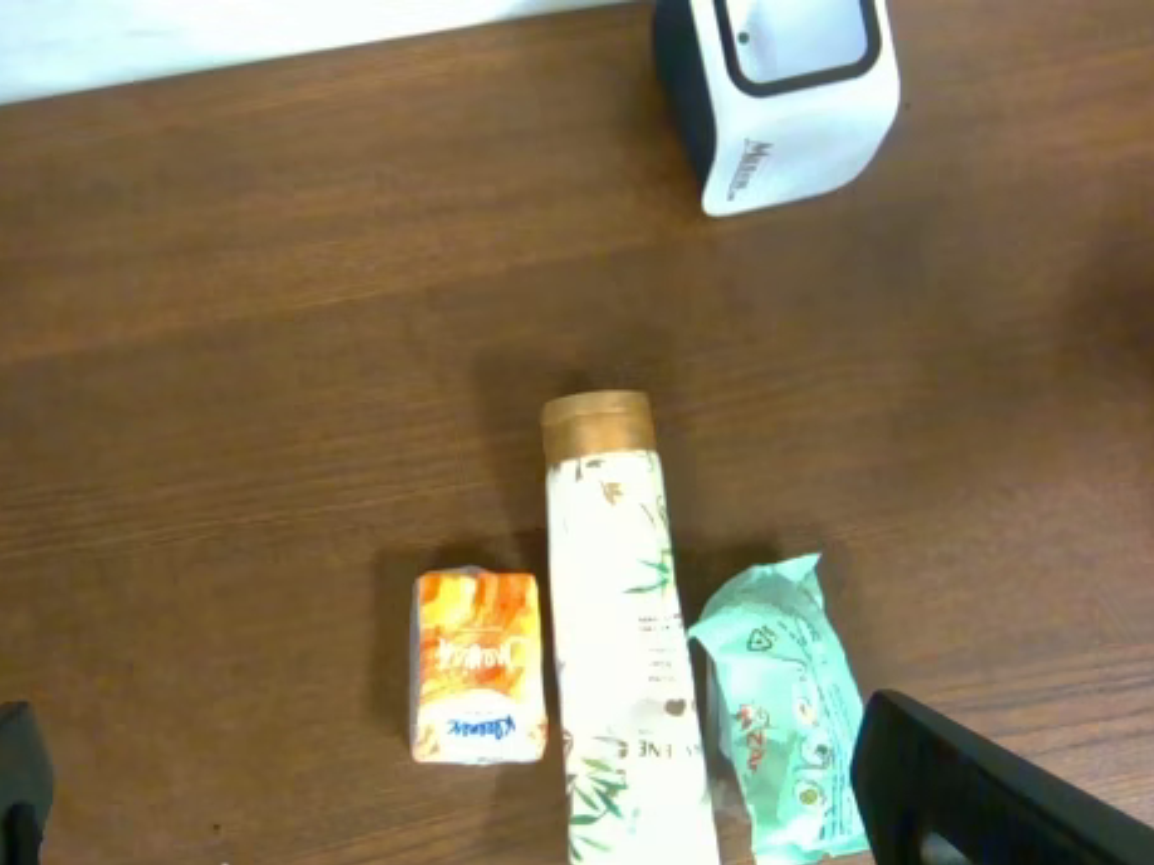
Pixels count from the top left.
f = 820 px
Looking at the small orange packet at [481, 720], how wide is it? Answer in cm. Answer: About 5 cm, judging by the image.
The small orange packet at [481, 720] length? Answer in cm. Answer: Approximately 8 cm.
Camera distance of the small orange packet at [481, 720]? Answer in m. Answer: It's about 0.33 m away.
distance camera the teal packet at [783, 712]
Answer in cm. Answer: Close to 31 cm.
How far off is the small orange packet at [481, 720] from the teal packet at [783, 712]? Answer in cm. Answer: They're about 12 cm apart.
